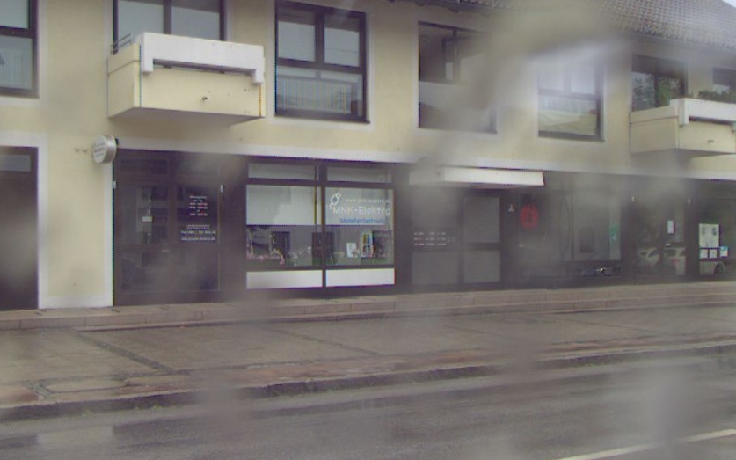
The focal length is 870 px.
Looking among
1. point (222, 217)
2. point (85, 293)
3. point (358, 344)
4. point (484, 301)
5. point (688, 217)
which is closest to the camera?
point (358, 344)

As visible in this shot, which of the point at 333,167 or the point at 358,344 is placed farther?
the point at 333,167

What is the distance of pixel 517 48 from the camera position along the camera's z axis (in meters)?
20.3

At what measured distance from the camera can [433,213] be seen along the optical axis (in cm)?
1874

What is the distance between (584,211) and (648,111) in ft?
32.7

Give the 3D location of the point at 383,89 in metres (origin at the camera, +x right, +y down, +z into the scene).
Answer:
(0.29, -2.78, 18.01)

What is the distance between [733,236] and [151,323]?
1992cm

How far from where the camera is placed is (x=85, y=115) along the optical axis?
14229 millimetres

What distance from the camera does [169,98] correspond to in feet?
45.2

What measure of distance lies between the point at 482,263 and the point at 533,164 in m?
2.51

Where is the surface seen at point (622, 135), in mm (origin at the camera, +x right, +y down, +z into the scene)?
(6180, -2261, 22428)

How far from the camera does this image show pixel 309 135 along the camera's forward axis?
16931 millimetres

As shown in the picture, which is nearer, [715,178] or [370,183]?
[370,183]

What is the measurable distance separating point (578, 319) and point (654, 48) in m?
10.4

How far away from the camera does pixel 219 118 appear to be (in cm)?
1576

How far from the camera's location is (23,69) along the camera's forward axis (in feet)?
44.9

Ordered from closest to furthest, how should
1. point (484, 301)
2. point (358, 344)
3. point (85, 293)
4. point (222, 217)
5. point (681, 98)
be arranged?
point (358, 344), point (85, 293), point (222, 217), point (484, 301), point (681, 98)

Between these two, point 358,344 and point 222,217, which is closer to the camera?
point 358,344

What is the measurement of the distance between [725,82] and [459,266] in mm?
9871

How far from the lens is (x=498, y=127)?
65.5ft

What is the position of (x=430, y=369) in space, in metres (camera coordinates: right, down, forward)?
(0.70, 1.57, 10.28)

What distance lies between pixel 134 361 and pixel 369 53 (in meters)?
9.81

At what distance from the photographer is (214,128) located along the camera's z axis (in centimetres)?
1570
